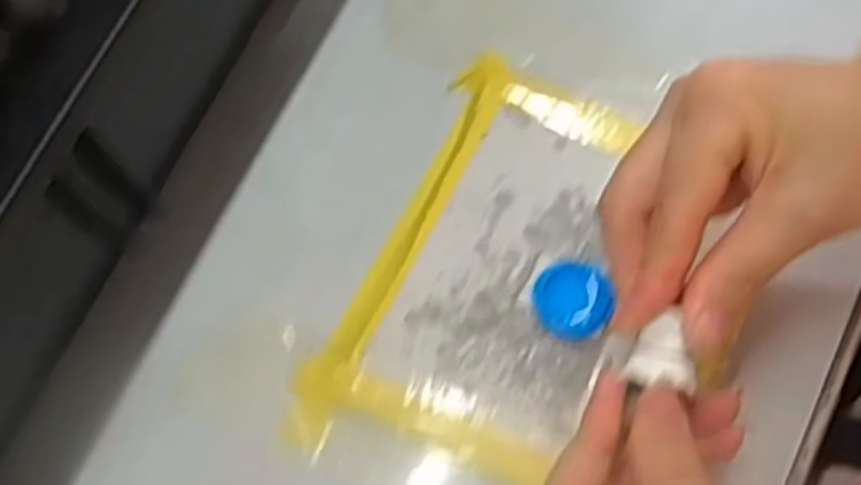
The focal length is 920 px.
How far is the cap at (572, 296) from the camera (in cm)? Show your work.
Endpoints: (572, 259), (572, 343)
Real span ≈ 3.1 cm
Span in pixels = 343 - 259 = 84 px
Depth = focal length × real span / span in pixels = 920 × 3.1 / 84 = 34.0 cm
